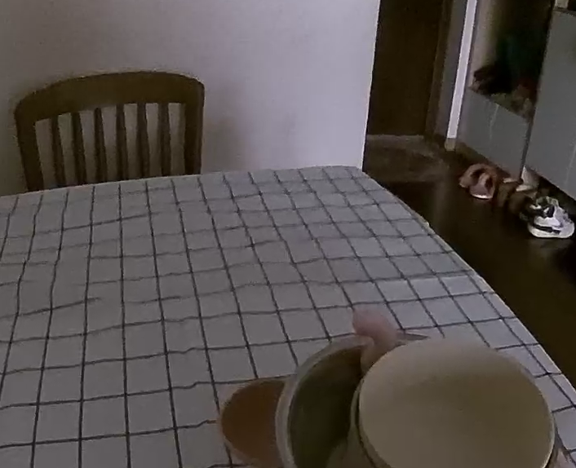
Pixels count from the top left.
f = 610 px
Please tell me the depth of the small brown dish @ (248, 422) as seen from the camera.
~389 mm.
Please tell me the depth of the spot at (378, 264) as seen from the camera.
~701 mm.
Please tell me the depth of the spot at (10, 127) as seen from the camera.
~1410 mm.
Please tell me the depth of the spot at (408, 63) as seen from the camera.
~3376 mm.
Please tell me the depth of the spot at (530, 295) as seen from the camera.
~2116 mm.
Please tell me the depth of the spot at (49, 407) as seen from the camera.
~471 mm.
